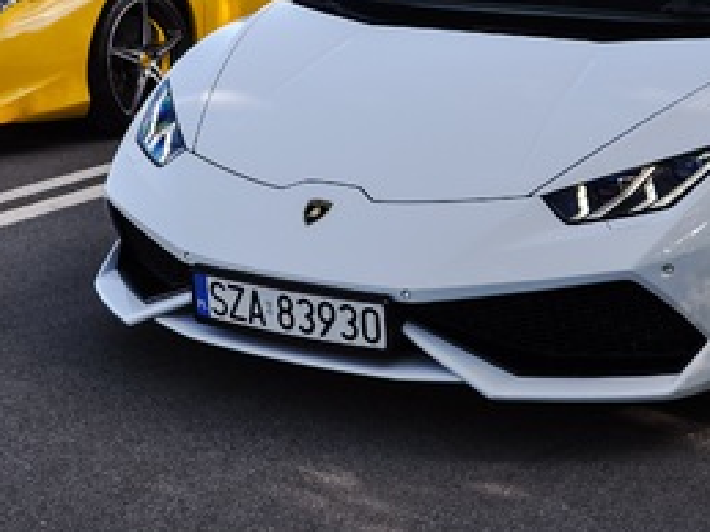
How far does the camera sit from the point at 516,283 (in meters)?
3.82

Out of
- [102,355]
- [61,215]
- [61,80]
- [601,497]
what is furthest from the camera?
[61,80]

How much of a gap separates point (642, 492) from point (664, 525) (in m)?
0.17

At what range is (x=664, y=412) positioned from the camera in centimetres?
427

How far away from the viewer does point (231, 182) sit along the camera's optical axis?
4266 mm

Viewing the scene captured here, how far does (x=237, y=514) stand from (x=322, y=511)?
0.59 feet

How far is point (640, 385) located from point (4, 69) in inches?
164

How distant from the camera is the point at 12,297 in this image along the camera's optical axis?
17.4 ft

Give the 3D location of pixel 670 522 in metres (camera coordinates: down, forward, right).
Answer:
(0.54, 3.65, 0.66)

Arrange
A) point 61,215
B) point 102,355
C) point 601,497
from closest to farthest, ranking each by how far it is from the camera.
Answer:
point 601,497 → point 102,355 → point 61,215

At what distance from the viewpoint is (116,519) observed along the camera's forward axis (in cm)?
363

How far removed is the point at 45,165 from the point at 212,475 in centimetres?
375

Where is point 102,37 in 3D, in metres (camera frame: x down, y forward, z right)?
(-1.04, 7.71, -1.14)

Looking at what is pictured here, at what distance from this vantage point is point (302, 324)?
398 cm

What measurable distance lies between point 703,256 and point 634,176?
0.79 ft

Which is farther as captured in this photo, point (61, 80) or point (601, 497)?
point (61, 80)

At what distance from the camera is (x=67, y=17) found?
7566mm

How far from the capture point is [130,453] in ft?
13.1

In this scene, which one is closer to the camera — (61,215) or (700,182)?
(700,182)

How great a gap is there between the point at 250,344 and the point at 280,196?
364 mm

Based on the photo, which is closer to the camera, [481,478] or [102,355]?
[481,478]

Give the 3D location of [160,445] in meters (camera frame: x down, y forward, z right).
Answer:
(0.42, 4.03, -0.45)

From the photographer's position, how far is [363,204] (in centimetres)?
404
